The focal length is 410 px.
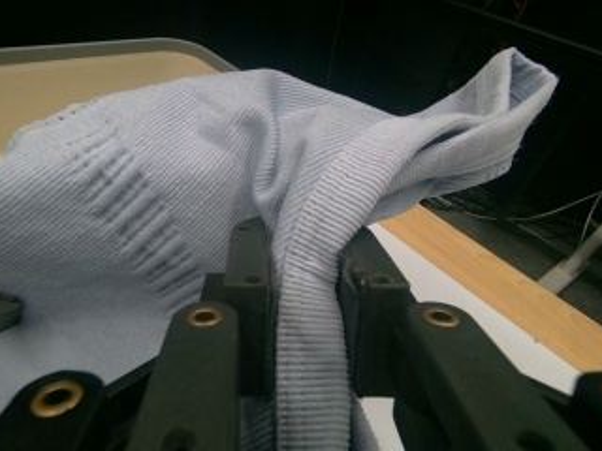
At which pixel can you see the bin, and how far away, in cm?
[53,57], 32.6 cm

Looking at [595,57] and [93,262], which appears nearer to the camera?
[93,262]

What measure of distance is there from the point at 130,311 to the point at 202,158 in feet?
0.143

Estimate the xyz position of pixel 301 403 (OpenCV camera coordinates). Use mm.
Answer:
(0, 34, 77)

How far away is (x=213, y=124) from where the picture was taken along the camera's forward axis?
99 mm

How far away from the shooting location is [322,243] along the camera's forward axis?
84 millimetres

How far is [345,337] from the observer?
81 mm

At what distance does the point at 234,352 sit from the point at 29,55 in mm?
367

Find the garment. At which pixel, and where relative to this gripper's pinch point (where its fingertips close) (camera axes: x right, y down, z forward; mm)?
(316, 282), offset (5, 5, -29)

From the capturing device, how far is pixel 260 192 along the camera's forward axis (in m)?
0.098

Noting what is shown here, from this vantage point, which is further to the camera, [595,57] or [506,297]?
[595,57]

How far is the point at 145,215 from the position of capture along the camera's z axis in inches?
3.60

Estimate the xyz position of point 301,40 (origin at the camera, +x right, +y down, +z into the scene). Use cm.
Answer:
(0.1, -59.4, 131.4)

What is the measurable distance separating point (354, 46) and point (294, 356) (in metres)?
1.386

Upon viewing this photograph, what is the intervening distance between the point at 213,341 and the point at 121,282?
0.050 m

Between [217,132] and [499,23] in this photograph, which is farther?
[499,23]

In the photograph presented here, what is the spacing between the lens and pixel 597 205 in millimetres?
1473

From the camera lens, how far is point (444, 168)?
10.0cm

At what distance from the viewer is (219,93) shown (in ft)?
0.336
